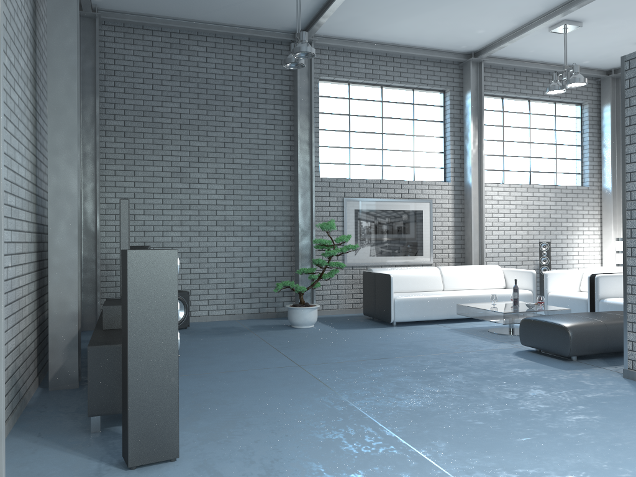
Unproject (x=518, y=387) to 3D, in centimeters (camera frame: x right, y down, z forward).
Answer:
(146, 109, 403)

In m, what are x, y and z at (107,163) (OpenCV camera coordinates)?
(-2.71, -0.97, 7.09)

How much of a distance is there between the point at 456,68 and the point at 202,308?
5.43 meters

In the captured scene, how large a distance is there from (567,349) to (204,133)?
518cm

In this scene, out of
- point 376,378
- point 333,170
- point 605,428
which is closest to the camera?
point 605,428

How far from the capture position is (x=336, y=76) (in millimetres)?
8133

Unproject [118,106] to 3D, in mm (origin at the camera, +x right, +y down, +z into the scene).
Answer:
(-2588, -1711, 7140)

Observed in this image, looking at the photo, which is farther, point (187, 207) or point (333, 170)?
point (333, 170)

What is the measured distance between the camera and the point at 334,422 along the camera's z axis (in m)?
3.27

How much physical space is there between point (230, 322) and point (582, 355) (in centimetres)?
432

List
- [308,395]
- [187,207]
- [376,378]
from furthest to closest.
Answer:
[187,207] > [376,378] > [308,395]

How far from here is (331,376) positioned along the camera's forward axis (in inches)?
173

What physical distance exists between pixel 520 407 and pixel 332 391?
1.27 m

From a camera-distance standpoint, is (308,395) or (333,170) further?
(333,170)

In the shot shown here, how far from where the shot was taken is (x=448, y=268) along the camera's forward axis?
789cm

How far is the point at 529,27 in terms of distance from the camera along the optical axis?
7.44 metres

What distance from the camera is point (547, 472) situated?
2552mm

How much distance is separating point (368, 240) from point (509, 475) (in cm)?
584

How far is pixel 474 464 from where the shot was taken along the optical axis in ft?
8.67

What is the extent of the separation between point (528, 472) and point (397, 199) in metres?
6.10

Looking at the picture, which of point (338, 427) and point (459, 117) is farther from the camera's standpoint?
point (459, 117)

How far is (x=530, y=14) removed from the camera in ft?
23.5

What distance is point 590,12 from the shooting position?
710cm
